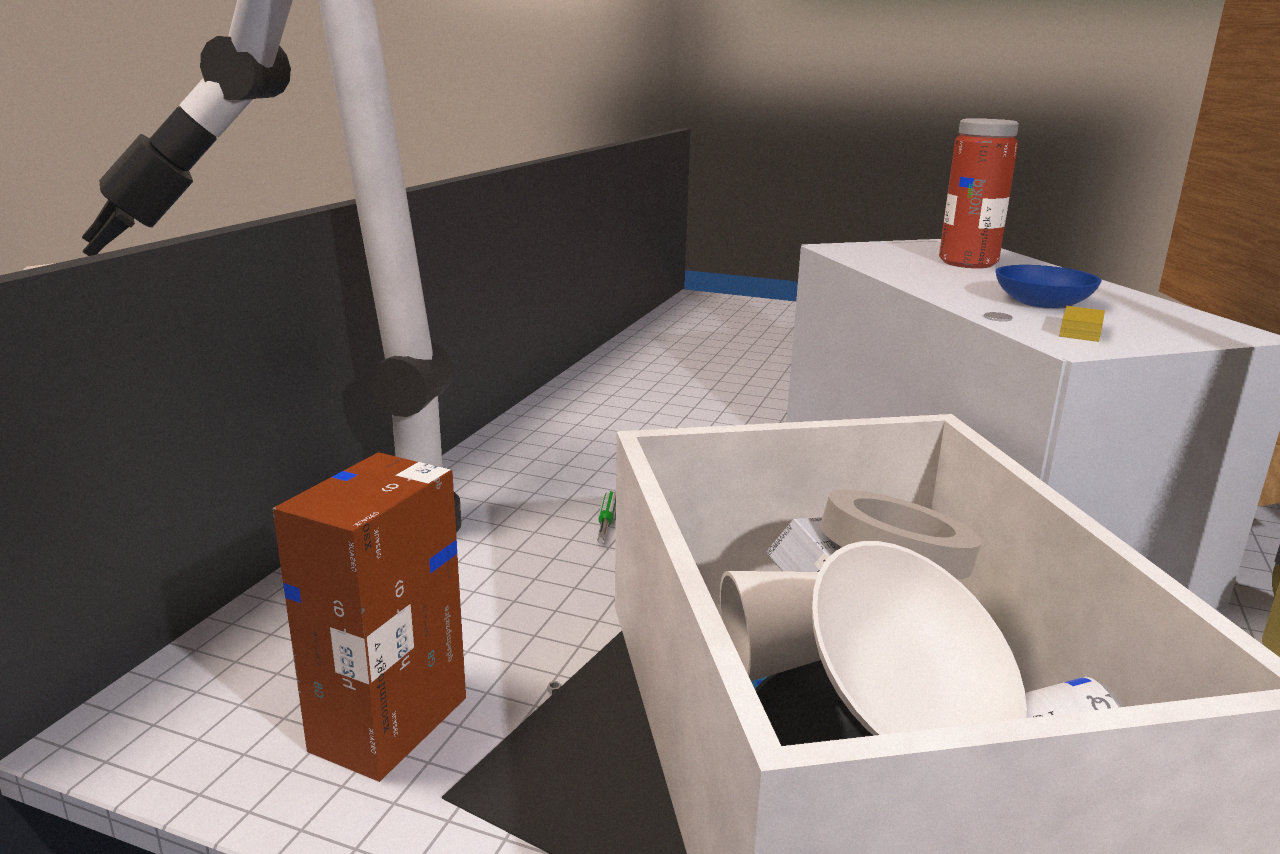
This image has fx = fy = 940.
**Question:** How wide is the jar at pixel (x=978, y=192), so I know how far to open the claw?
**Answer:** approximately 61 millimeters

**Question:** How wide is the box at pixel (x=373, y=609), so I know how far to open the claw?
**Answer:** approximately 119 millimeters

**Question:** If I'm looking through this camera, how far away is the roll of tape at pixel (x=904, y=516)?
**Answer:** approximately 734 millimeters

**Question:** Using depth, how far is the box at pixel (x=373, y=609) from the bowl at pixel (x=1046, y=292)?
**Answer:** approximately 622 millimeters

**Question:** the depth at the bowl at pixel (x=1046, y=292)?
**Answer:** approximately 832 millimeters

**Question:** Longest visible extent of the box at pixel (x=373, y=609)?
**Answer:** approximately 216 millimeters

**Question:** Is the box at pixel (x=373, y=609) nearer to the camera than the jar at pixel (x=978, y=192), or the other way round?
**Answer:** the box

